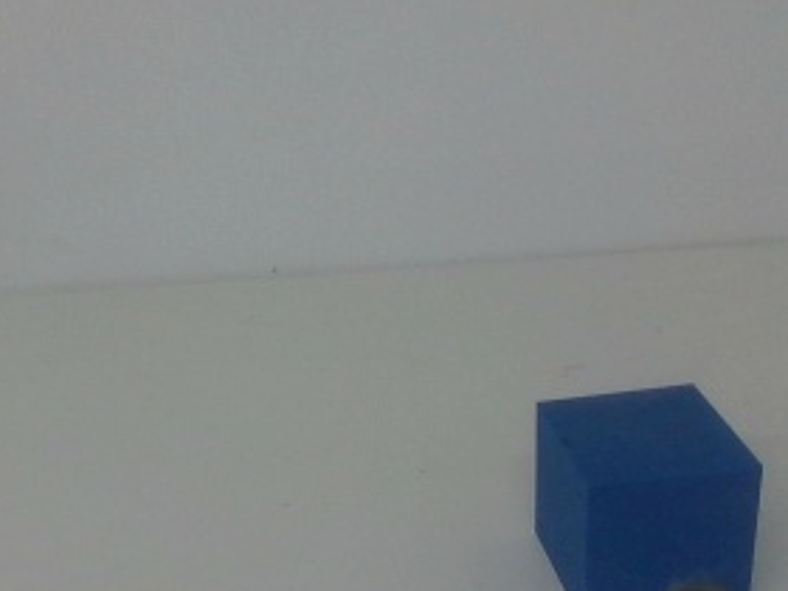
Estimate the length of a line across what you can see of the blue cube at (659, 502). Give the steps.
True size ≈ 6.9 cm
Opposite edges: (537, 517), (757, 491)
Size in the image = √((757 − 537)² + (517 − 491)²) = 222 px
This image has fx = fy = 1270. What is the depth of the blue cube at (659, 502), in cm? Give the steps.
Distance from the camera = focal length × true size / size in the image = 1270 × 6.9 / 222 = 39.5 cm
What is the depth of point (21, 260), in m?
0.656
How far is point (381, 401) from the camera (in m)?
0.524
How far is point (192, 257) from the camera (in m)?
0.649
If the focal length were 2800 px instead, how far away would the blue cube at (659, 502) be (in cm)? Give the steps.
Distance from the camera = focal length × true size / size in the image = 2800 × 6.9 / 222 = 87.0 cm
